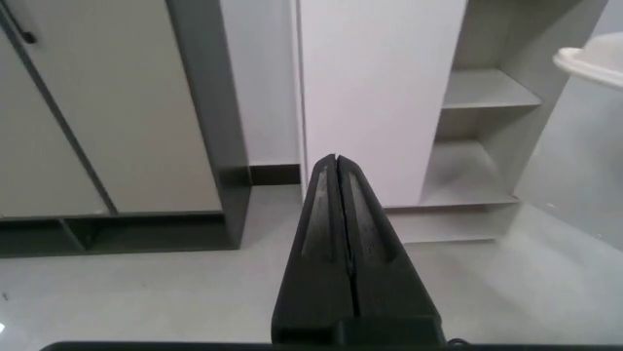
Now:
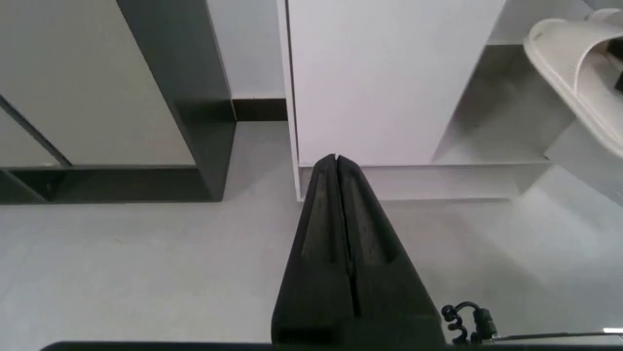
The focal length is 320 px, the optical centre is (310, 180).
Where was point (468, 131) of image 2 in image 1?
[447, 182]
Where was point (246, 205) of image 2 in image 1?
[261, 252]
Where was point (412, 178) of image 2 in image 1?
[406, 224]
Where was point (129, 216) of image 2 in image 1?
[156, 264]
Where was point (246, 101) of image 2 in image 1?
[261, 168]
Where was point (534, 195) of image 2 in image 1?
[517, 237]
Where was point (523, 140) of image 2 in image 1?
[493, 185]
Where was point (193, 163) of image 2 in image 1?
[220, 208]
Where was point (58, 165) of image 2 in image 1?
[107, 212]
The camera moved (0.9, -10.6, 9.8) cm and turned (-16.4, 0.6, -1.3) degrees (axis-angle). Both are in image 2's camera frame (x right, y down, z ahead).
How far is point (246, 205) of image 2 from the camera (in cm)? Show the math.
In image 1: (261, 252)
Lens distortion: small
Without the rotation = (261, 252) rotated by (16.4, -0.6, 1.3) degrees = (258, 158)
Parallax in y = 158 - 205 = -47 px
Pixels from centre = 158 - 180 = -22 px
Depth = (focal length · move down - pixels from centre · move ahead) / parallax = (320 · (-10.6) - (-22) · 9.8) / (-47) = (-3392 - (-215.6)) / (-47) = -3176.4 / (-47) = 67.6 cm
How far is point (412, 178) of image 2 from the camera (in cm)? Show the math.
In image 1: (406, 224)
Lens distortion: small
Without the rotation = (406, 224) rotated by (16.4, -0.6, 1.3) degrees = (402, 134)
Parallax in y = 134 - 178 = -44 px
Pixels from centre = 134 - 180 = -46 px
Depth = (focal length · move down - pixels from centre · move ahead) / parallax = (320 · (-10.6) - (-46) · 9.8) / (-44) = (-3392 - (-450.8)) / (-44) = -2941.2 / (-44) = 66.8 cm
